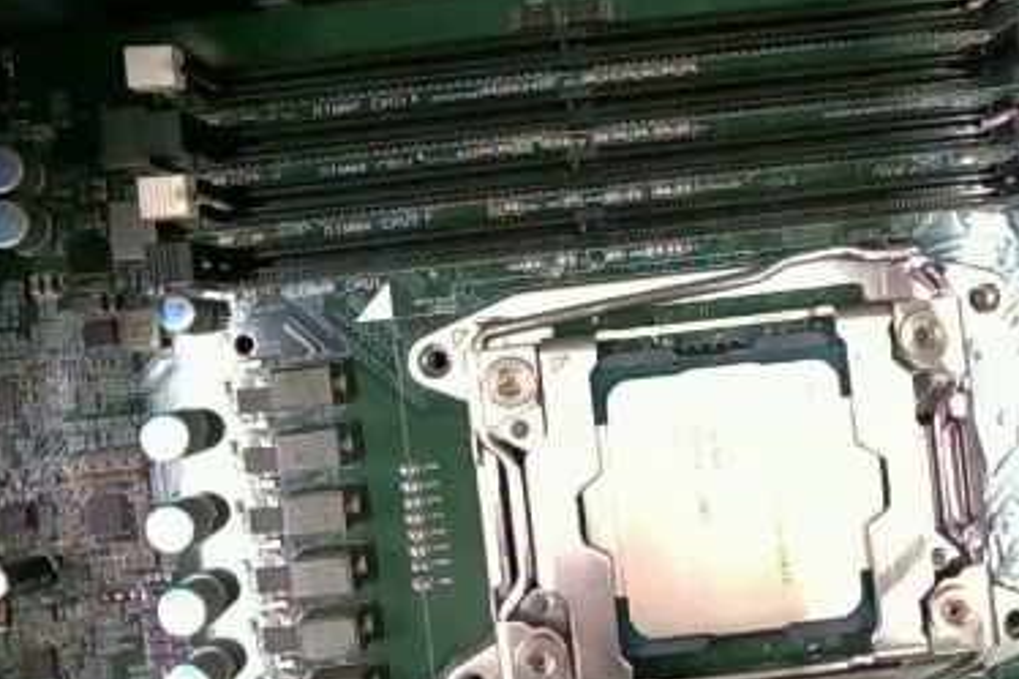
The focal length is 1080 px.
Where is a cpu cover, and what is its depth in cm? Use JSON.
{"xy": [543, 484], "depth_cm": 17.8}
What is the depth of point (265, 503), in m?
0.182
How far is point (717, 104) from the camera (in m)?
0.183
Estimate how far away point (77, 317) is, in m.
0.183
